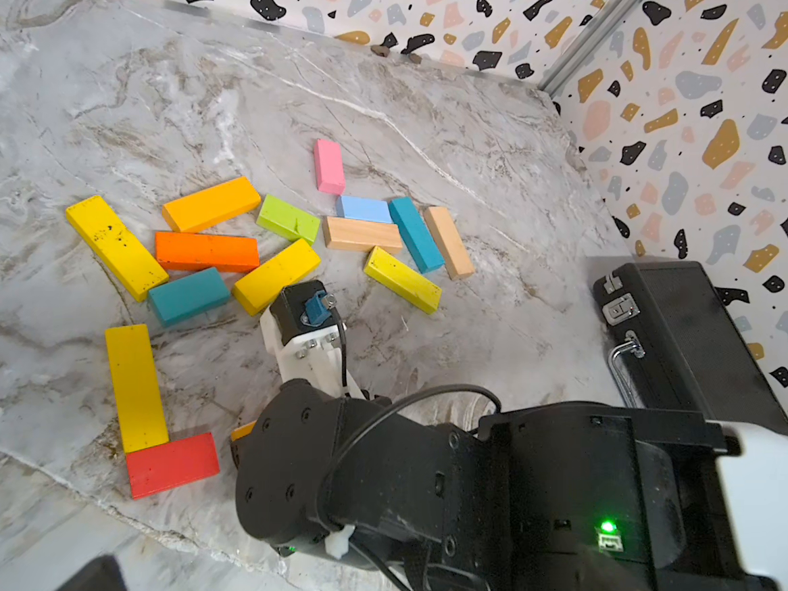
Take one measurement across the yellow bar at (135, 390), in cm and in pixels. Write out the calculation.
Physical size ≈ 8.7 cm
Edge pixels: (123, 327), (146, 447)
Size in pixels = sqrt((146 - 123)^2 + (447 - 327)^2) = 122 px
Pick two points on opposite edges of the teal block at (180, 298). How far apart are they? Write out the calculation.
Physical size ≈ 6.1 cm
Edge pixels: (153, 310), (223, 282)
Size in pixels = sqrt((223 - 153)^2 + (310 - 282)^2) = 75 px
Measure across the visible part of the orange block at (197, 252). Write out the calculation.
Physical size ≈ 8.7 cm
Edge pixels: (155, 250), (258, 255)
Size in pixels = sqrt((258 - 155)^2 + (255 - 250)^2) = 103 px
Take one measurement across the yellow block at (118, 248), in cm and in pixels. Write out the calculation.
Physical size ≈ 9.0 cm
Edge pixels: (79, 203), (152, 287)
Size in pixels = sqrt((152 - 79)^2 + (287 - 203)^2) = 111 px
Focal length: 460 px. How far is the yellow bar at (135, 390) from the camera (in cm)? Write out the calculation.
Depth = focal length * physical size / size in pixels = 460 * 8.7 / 122 = 32.8 cm
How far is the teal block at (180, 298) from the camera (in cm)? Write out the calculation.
Depth = focal length * physical size / size in pixels = 460 * 6.1 / 75 = 37.4 cm
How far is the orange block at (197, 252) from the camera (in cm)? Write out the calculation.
Depth = focal length * physical size / size in pixels = 460 * 8.7 / 103 = 38.9 cm
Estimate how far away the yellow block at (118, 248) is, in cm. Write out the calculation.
Depth = focal length * physical size / size in pixels = 460 * 9.0 / 111 = 37.3 cm
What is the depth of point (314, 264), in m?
0.445
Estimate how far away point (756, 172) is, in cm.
62.6
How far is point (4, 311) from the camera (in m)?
0.333
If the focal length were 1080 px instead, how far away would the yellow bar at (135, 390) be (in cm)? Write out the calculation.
Depth = focal length * physical size / size in pixels = 1080 * 8.7 / 122 = 77.0 cm
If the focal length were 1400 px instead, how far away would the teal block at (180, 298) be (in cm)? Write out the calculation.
Depth = focal length * physical size / size in pixels = 1400 * 6.1 / 75 = 113.9 cm
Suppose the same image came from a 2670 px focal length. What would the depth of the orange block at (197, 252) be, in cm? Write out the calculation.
Depth = focal length * physical size / size in pixels = 2670 * 8.7 / 103 = 225.5 cm
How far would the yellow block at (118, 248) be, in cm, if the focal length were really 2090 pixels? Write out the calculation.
Depth = focal length * physical size / size in pixels = 2090 * 9.0 / 111 = 169.5 cm
